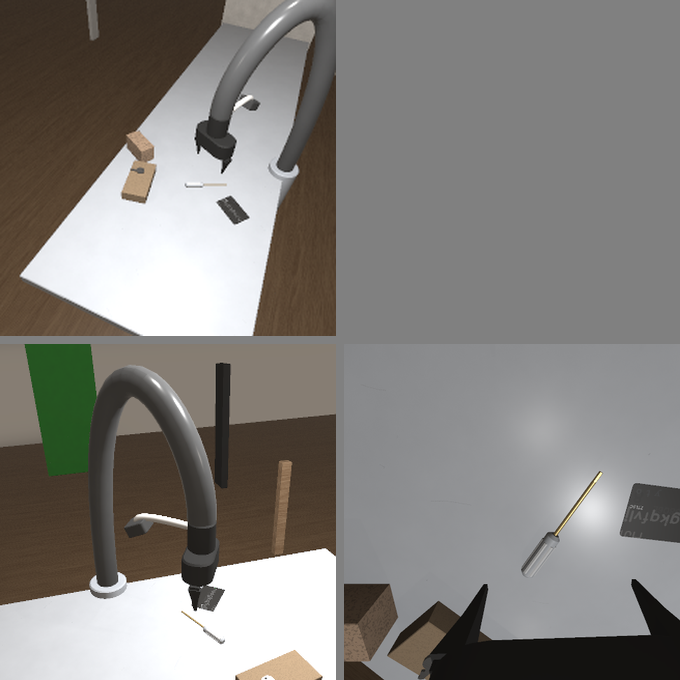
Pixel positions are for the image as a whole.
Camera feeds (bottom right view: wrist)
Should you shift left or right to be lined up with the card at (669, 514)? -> right
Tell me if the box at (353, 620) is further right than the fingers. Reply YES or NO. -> NO.
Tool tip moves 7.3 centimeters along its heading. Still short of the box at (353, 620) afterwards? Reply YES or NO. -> NO.
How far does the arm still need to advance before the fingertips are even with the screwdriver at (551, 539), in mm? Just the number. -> 76
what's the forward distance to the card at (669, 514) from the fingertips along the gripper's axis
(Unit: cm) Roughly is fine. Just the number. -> 9
